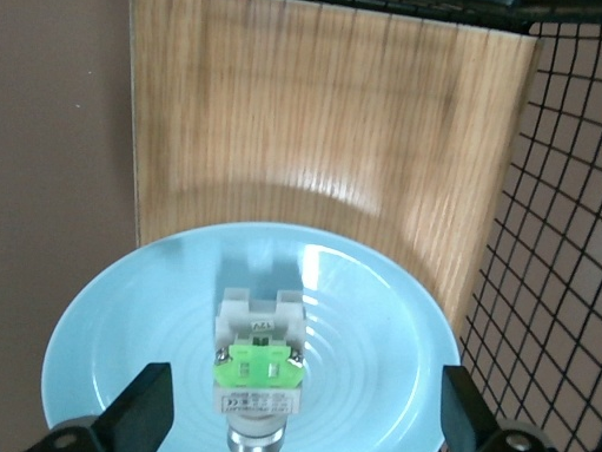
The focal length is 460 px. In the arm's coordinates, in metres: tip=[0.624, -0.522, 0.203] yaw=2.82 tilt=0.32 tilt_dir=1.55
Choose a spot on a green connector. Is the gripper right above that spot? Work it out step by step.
Green connector: pixel (252, 366)
Where the gripper would land: (304, 341)
Offset right in the picture ~ -0.021 m
Offset up in the picture ~ -0.006 m
Picture right, in the arm's axes = (cos(yaw), sin(yaw)) = (cos(2.82), sin(2.82)) = (-0.949, 0.316)
Picture up, in the arm's axes = (-sin(yaw), cos(yaw)) = (-0.316, -0.949)
Move = offset right * picture right + offset up * picture up = -0.021 * (-0.949, 0.316) + (-0.006) * (-0.316, -0.949) = (0.022, -0.001) m
New position = tip + move = (0.624, -0.522) + (0.022, -0.001) = (0.646, -0.523) m
Distance to move = sqrt(0.022**2 + (-0.001)**2) = 0.022 m
Lined up (within 0.02 m)? 0.022 >= 0.02, so no
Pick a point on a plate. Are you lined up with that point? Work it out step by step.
Plate: pixel (364, 433)
Where the gripper would land: (304, 341)
Offset right in the picture ~ 0.030 m
Offset up in the picture ~ -0.078 m
Picture right, in the arm's axes = (cos(yaw), sin(yaw)) = (cos(2.82), sin(2.82)) = (-0.949, 0.316)
Picture up, in the arm's axes = (-sin(yaw), cos(yaw)) = (-0.316, -0.949)
Move = offset right * picture right + offset up * picture up = 0.030 * (-0.949, 0.316) + (-0.078) * (-0.316, -0.949) = (-0.004, 0.084) m
New position = tip + move = (0.624, -0.522) + (-0.004, 0.084) = (0.620, -0.438) m
Distance to move = sqrt((-0.004)**2 + 0.084**2) = 0.084 m
Lined up (within 0.02 m)? 0.084 >= 0.02, so no
